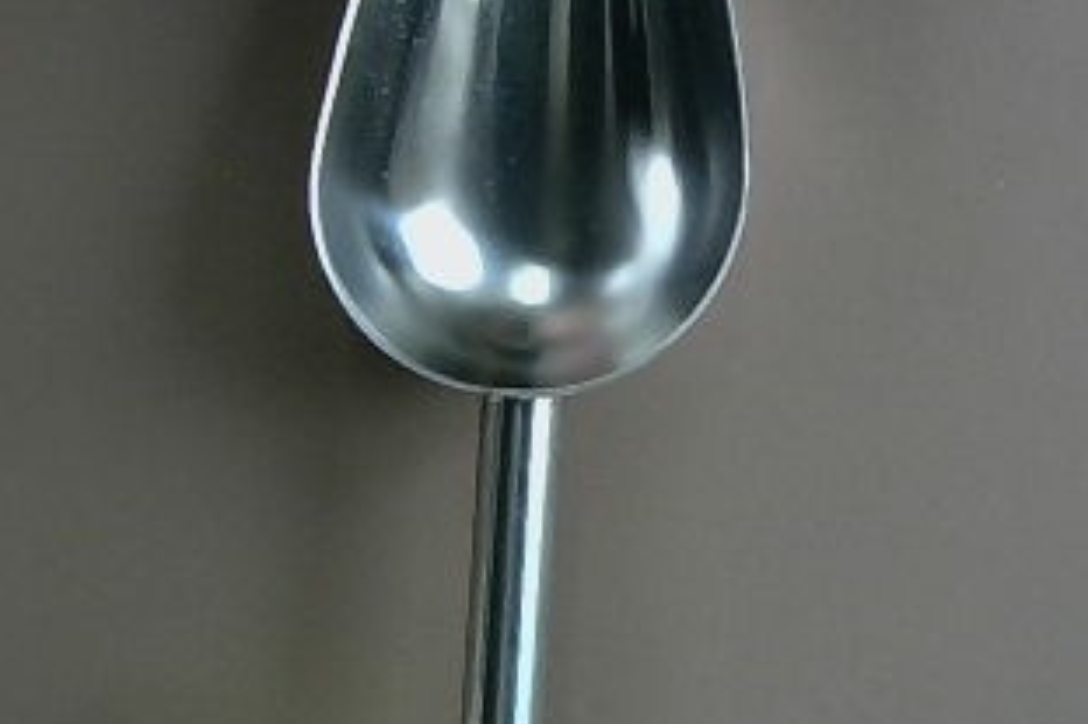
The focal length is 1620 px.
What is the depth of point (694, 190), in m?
0.365
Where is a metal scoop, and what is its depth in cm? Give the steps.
Pixel: (533, 120)
Edges: (323, 261), (677, 332)
Size in the image = sqrt((677 - 323)**2 + (332 - 261)**2) = 361 px
Real size ~ 7.9 cm
Depth = focal length * real size / size in the image = 1620 * 7.9 / 361 = 35.5 cm
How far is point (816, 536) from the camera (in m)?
0.399
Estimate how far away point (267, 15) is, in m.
0.399
